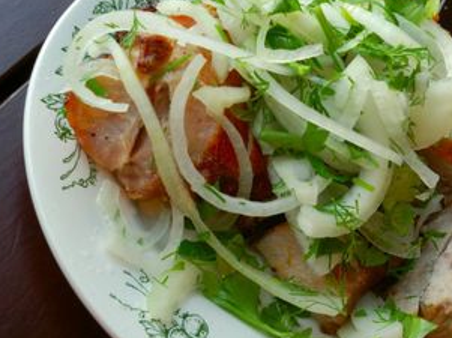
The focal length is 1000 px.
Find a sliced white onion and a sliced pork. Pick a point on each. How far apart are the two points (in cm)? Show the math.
Sliced white onion: pixel (192, 170), depth ~ 38.9 cm
Sliced pork: pixel (134, 141), depth ~ 39.1 cm
Offset in the image plane ~ 2.6 cm
Depth offset = 39.1 - 38.9 = 0.2 cm
Total distance = sqrt(offset in the image plane**2 + depth offset**2) = sqrt(2.6**2 + 0.2**2) = 2.6 cm
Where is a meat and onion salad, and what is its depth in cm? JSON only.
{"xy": [307, 169], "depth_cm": 39.8}
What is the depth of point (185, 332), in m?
0.371
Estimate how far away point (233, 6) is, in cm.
41.9
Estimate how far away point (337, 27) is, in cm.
41.6
